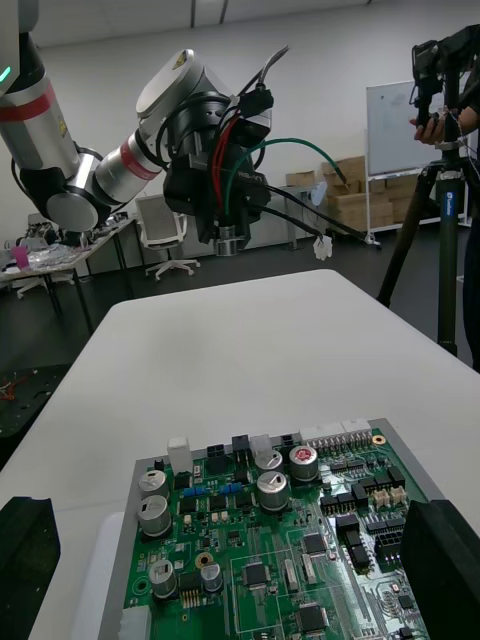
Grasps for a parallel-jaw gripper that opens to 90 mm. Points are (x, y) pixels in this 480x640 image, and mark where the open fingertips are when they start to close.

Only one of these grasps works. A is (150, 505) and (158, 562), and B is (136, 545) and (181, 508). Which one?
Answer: B

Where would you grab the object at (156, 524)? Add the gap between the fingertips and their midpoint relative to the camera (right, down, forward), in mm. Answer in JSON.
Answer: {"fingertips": [[124, 532], [187, 511]], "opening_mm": 38, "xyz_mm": [-46, 119, 232]}

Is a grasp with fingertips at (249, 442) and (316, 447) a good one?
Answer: No

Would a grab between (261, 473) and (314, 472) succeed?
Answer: No

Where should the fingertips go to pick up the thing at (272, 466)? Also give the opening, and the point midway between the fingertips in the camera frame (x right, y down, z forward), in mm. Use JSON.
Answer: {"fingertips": [[240, 486], [338, 478]], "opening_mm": 61, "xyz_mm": [34, 101, 245]}

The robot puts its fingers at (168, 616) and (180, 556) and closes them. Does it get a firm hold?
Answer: Yes

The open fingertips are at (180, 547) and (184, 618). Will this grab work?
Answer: Yes

